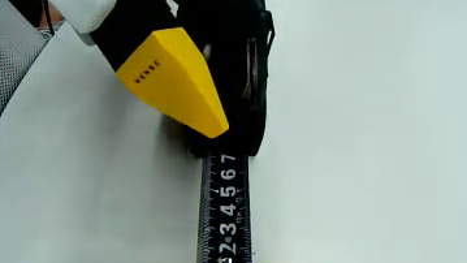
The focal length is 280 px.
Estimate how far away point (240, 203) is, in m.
0.126
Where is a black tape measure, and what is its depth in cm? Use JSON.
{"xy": [243, 30], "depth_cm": 11.9}
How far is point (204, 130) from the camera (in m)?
0.117
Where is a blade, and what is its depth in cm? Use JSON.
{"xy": [224, 215], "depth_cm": 12.3}
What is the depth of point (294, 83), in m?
0.194
